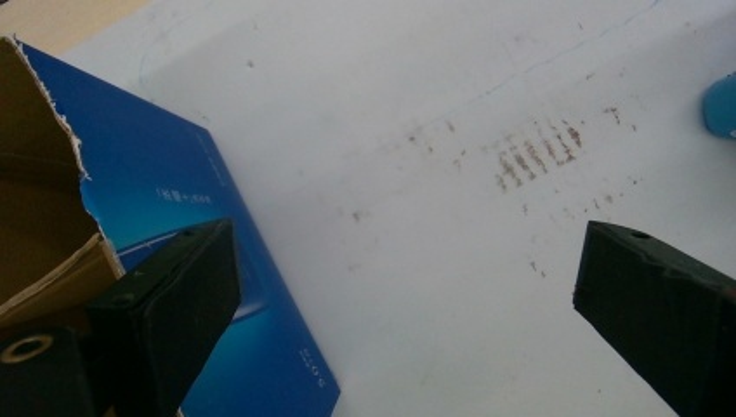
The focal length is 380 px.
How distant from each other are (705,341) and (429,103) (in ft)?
0.87

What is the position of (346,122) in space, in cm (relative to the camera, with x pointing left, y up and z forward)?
(1.8, 7.1, 30.8)

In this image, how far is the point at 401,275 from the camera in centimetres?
30.2

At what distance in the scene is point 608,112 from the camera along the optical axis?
28.7 cm

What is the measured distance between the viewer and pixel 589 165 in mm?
288

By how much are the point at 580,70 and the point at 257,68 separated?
0.26 metres

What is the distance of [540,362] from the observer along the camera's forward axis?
0.29 meters

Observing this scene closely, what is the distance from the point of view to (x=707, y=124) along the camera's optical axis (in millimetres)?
278

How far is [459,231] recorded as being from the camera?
0.977 feet

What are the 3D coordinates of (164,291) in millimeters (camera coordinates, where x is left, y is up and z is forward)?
(35, -14, 65)

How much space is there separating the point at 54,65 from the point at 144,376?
0.603 ft

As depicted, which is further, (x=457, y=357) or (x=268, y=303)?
(x=457, y=357)

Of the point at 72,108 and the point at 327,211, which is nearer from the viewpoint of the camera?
the point at 72,108

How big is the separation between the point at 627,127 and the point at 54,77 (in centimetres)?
35.9

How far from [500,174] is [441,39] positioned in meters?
0.12

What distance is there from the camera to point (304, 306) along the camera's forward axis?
12.20 inches

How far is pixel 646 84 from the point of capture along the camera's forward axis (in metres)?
0.28

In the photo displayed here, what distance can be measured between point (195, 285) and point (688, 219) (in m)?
0.34

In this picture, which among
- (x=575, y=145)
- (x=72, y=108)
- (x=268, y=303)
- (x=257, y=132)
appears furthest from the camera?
(x=257, y=132)

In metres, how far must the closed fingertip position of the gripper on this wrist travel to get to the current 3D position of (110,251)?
0.12

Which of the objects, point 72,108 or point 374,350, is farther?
point 374,350

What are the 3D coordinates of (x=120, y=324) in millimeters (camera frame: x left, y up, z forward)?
(38, -18, 58)

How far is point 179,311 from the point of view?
2.72 inches

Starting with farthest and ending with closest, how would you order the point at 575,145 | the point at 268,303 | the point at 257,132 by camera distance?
the point at 257,132
the point at 575,145
the point at 268,303

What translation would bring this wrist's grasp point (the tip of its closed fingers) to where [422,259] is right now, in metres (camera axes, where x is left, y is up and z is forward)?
(-0.034, -0.033, 0.187)

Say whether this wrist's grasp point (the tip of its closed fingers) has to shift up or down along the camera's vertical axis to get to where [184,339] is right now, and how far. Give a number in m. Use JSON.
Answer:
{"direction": "down", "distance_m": 0.017}

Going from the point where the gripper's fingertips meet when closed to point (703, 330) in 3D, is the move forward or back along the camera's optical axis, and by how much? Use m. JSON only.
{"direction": "back", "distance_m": 0.054}
